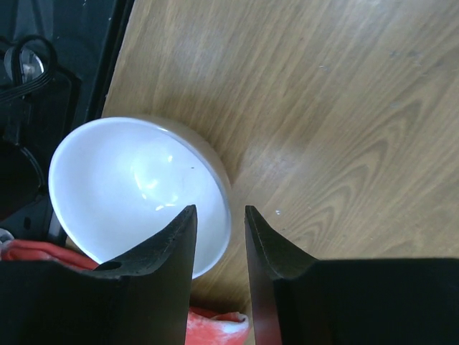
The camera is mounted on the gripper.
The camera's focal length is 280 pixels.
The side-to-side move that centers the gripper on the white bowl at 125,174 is 7.5 centimetres left.
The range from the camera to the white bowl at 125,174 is 21.6 centimetres.
